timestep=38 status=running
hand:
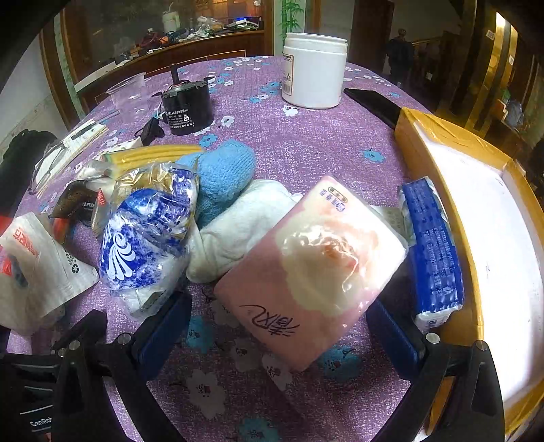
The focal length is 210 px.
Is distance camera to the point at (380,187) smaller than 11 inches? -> Yes
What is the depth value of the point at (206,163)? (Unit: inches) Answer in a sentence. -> The estimated depth of the point at (206,163) from the camera is 4.1 inches.
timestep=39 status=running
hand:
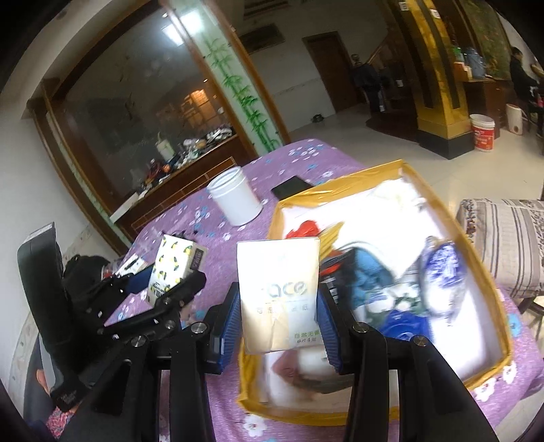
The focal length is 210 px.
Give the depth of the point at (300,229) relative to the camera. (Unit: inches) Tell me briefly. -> The camera depth at the point at (300,229) is 11.5 inches.
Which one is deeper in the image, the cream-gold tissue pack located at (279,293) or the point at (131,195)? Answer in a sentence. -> Depth comparison of the point at (131,195) and the cream-gold tissue pack located at (279,293): the farther is the point at (131,195).
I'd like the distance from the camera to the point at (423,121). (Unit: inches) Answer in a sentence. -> The point at (423,121) appears at a camera distance of 59.4 inches.
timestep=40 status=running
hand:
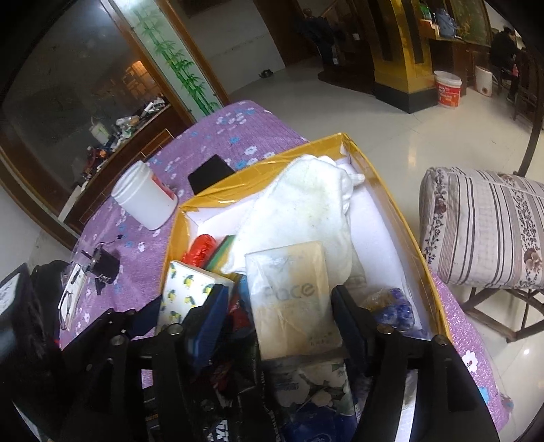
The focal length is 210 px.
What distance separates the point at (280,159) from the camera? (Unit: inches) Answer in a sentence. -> The camera is separated from the point at (280,159) by 9.0 inches.
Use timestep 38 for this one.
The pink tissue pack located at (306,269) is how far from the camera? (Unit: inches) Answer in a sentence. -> The picture puts the pink tissue pack located at (306,269) at a depth of 3.3 inches.
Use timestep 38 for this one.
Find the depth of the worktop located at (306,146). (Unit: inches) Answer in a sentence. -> The distance between the lens and the worktop located at (306,146) is 7.4 inches.
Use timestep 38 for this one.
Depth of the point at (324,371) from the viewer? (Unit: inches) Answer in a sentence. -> The distance from the camera to the point at (324,371) is 3.5 inches.
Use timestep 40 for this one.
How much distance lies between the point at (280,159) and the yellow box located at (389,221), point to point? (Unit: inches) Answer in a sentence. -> As the crow flies, the point at (280,159) to the yellow box located at (389,221) is 5.4 inches.
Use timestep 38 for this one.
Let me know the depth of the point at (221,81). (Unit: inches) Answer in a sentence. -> The picture puts the point at (221,81) at a depth of 12.7 inches.
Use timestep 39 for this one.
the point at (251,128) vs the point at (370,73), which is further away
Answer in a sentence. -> When the point at (251,128) and the point at (370,73) are compared by camera distance, the farther is the point at (370,73).
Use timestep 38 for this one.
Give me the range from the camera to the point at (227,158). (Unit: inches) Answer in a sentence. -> The point at (227,158) lies at roughly 4.4 inches from the camera.
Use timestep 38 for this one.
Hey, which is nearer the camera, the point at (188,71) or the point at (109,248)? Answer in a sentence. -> Depth-wise, of the point at (188,71) and the point at (109,248), the nearer is the point at (109,248).
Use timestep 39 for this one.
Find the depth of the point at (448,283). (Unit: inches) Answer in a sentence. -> The picture puts the point at (448,283) at a depth of 5.5 inches.
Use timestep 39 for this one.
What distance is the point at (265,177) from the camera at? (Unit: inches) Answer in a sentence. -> The estimated depth of the point at (265,177) from the camera is 24.8 inches.
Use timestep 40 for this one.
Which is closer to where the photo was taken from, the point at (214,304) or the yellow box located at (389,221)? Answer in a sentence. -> Of the point at (214,304) and the yellow box located at (389,221), nearest the camera position is the point at (214,304).
